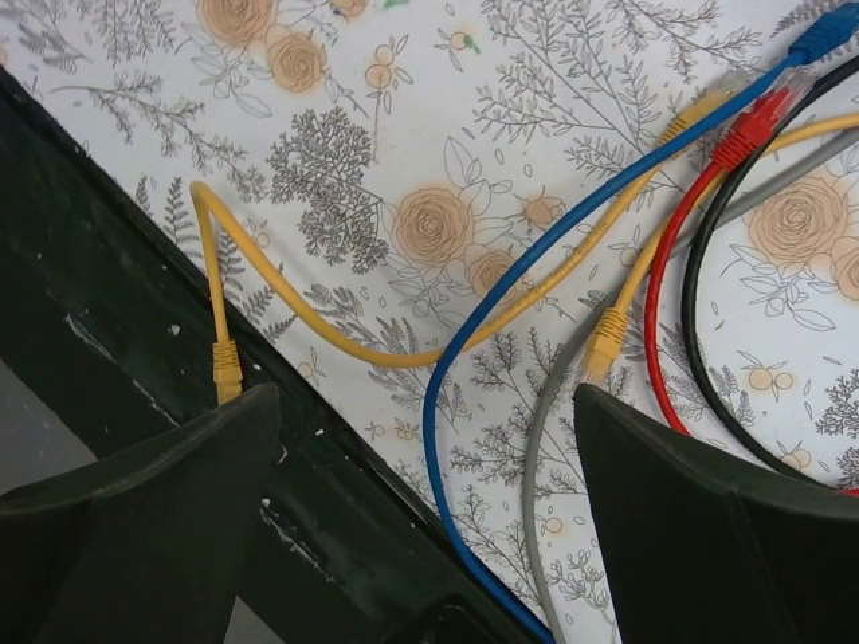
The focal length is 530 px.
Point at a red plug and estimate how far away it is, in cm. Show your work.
Pixel: (753, 128)
Edges: (717, 164), (809, 72)
Size in pixels = √((809 - 717)² + (164 - 72)²) = 130 px
True size ≈ 5.3 cm
Depth = focal length × true size / size in pixels = 530 × 5.3 / 130 = 21.6 cm
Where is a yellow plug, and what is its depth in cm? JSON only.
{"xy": [228, 369], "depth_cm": 28.6}
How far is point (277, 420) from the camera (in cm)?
14.8
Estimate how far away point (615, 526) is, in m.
0.115
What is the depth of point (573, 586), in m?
0.292
